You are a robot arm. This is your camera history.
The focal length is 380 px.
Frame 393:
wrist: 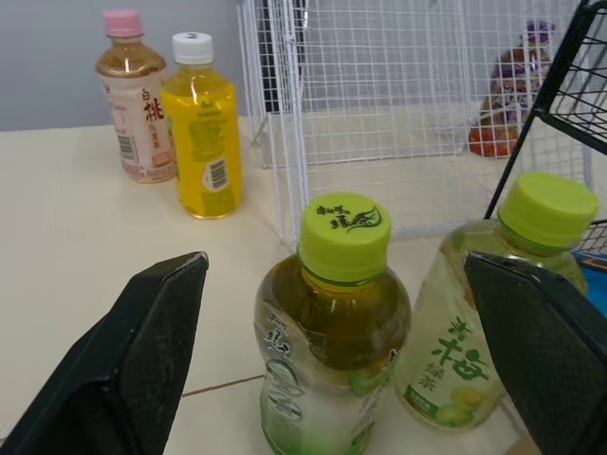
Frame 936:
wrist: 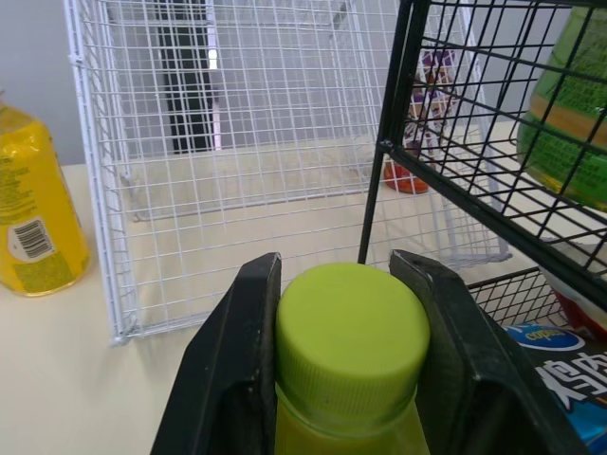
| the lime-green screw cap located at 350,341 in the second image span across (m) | 0.028 |
